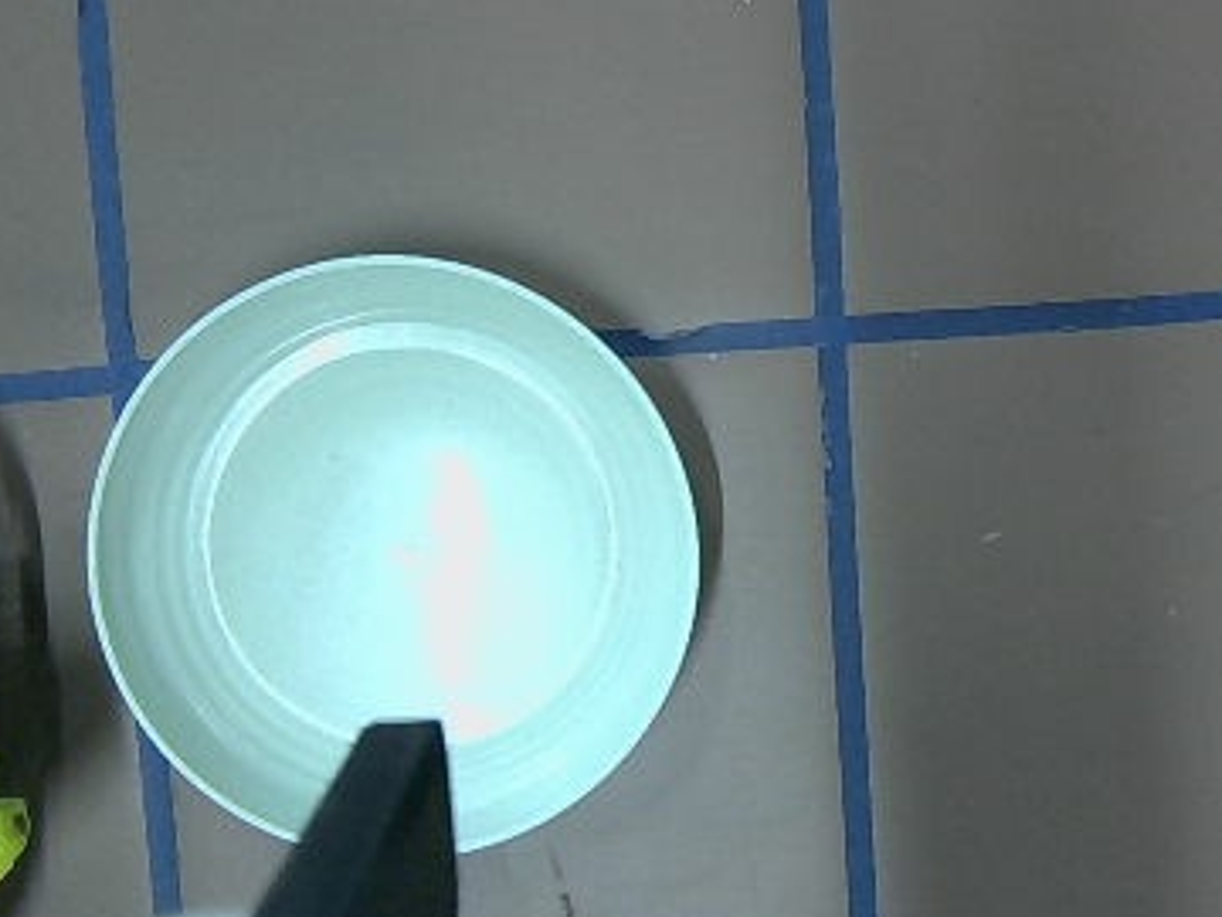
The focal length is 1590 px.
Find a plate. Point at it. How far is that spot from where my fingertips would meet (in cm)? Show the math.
Where the fingertips would meet: at (925, 751), depth ~ 15.9 cm
Plate: at (388, 497), depth ~ 53.0 cm
Ahead = object depth - fingertip depth = 53.0 - 15.9 = 37.1 cm
Right of the fingertips ~ -15.3 cm
Down from the fingertips ~ 0.5 cm
Straight-line distance = sqrt(ahead**2 + right**2 + down**2) = sqrt(37.1**2 + (-15.3)**2 + 0.5**2) = 40.1 cm
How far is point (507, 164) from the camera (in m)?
0.53
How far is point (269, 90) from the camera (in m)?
0.53
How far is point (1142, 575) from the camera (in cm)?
54.1
